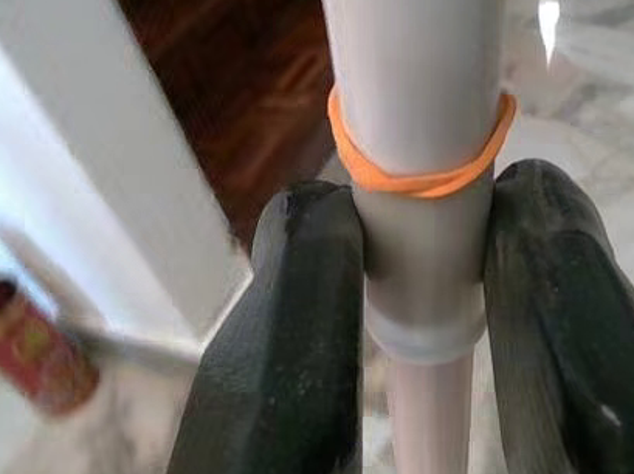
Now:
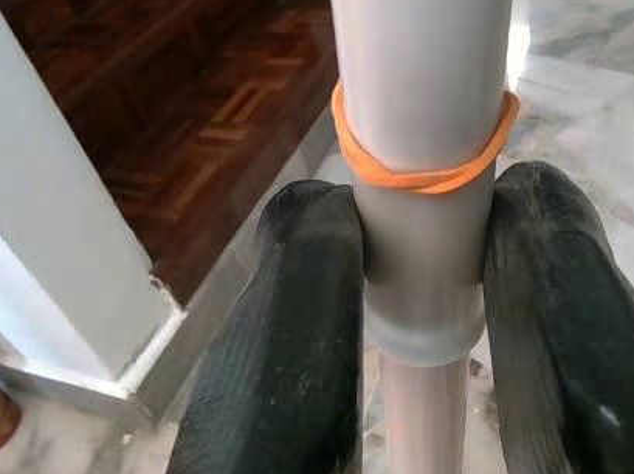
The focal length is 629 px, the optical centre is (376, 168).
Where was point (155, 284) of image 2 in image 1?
[233, 243]
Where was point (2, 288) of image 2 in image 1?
[90, 248]
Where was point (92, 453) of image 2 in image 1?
[172, 411]
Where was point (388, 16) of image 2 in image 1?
moved
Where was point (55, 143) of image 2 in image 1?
[142, 105]
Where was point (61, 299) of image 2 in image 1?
[149, 259]
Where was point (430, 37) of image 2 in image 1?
moved
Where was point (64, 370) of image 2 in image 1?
[144, 331]
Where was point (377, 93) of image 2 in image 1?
moved
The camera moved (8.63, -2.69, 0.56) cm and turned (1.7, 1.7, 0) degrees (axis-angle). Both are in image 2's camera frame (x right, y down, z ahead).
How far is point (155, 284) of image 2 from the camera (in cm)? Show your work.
Same point in image 1: (233, 243)
Lens distortion: small
Corrected for the turn = (233, 243) rotated by (-1.7, -1.7, 0) degrees = (213, 263)
Shift in x = 213 - 155 = 58 px
Pixels from centre = 213 - 376 = -163 px
Depth = (focal length * move right - pixels from centre * move ahead) / shift = (629 * 8.63 - (-163) * 0.56) / 58 = (5428.27 - (-91.28)) / 58 = 5519.55 / 58 = 95.2 cm
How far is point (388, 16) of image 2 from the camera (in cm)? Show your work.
Same point in image 1: it moved, so can't triangulate
Estimated depth ≈ 6.7 cm
